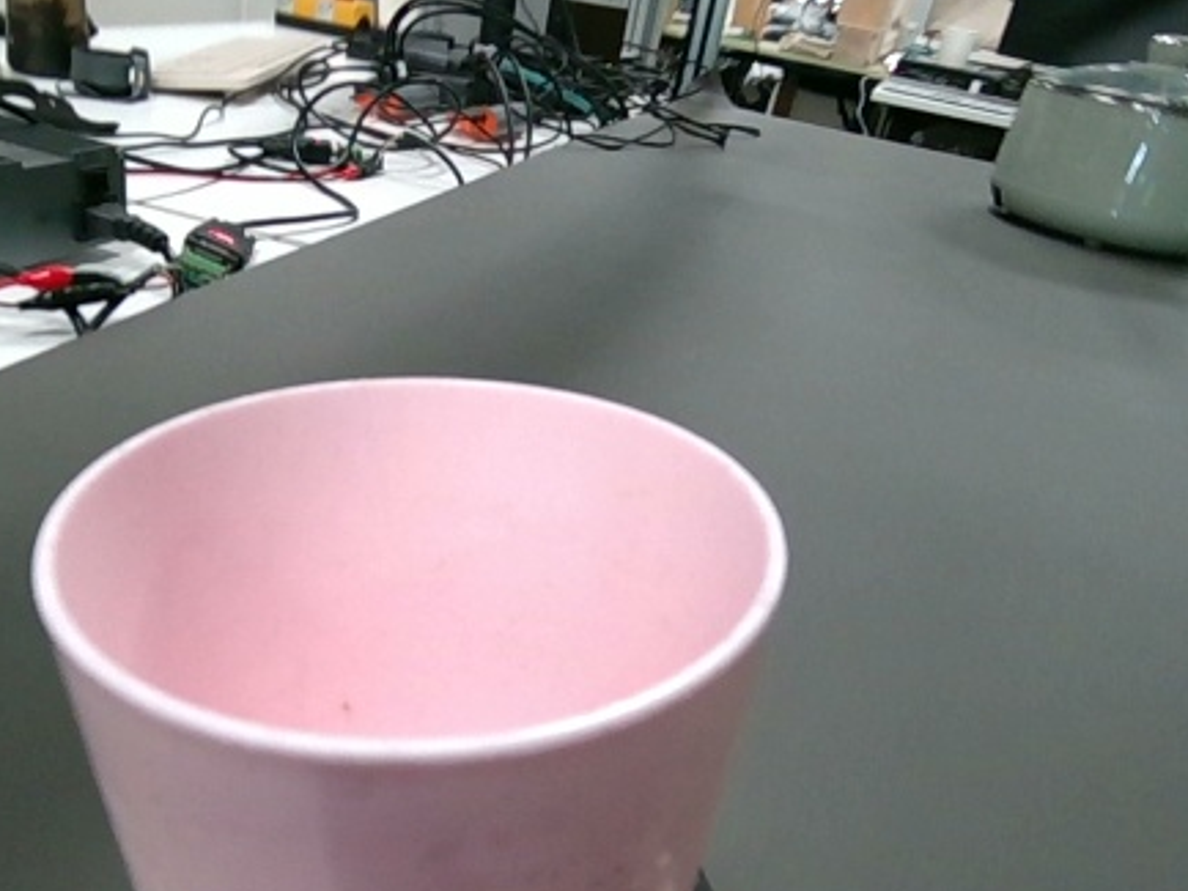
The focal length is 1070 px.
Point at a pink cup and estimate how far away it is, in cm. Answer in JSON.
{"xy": [407, 642], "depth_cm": 14.3}
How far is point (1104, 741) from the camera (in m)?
0.334
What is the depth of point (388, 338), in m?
0.546
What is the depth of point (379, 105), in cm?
111.1
